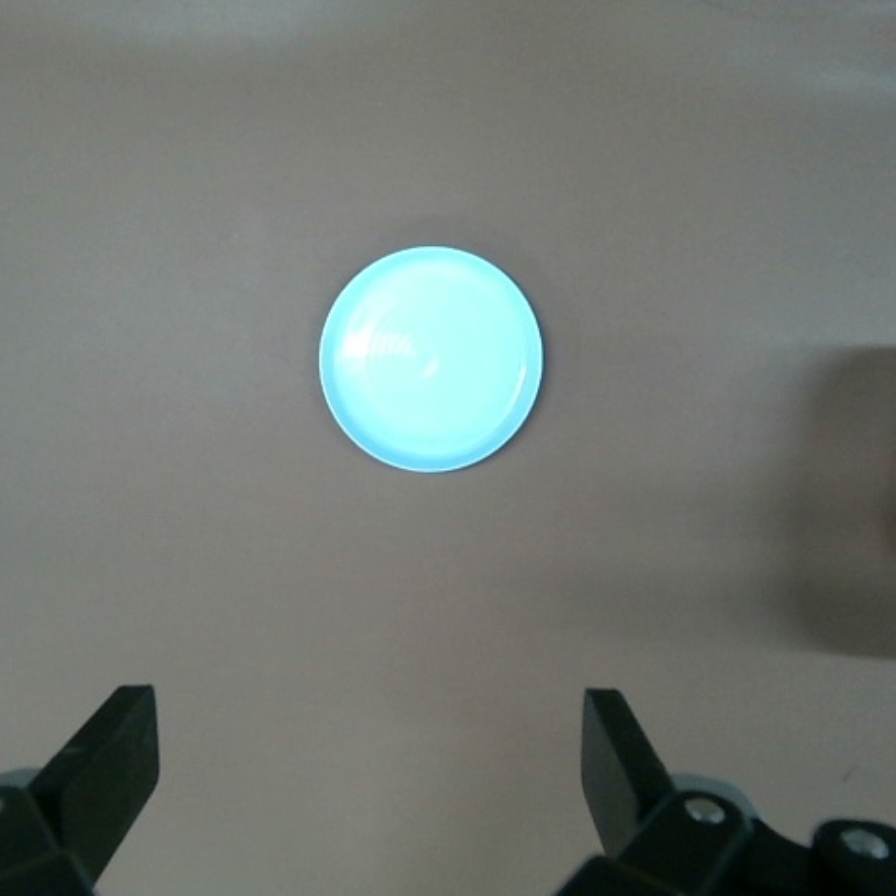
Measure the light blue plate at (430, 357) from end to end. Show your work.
Physical span ≈ 18.6 cm
Edge pixels: (432, 247), (432, 471)
Span in pixels = 471 − 247 = 224 px
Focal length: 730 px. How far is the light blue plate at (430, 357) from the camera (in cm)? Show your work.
Depth = focal length × physical span ÷ span in pixels = 730 × 18.6 ÷ 224 = 60.6 cm
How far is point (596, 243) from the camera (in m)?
0.600
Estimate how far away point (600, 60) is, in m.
0.589
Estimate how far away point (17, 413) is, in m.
0.659
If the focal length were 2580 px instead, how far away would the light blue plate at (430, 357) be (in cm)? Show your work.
Depth = focal length × physical span ÷ span in pixels = 2580 × 18.6 ÷ 224 = 214.2 cm
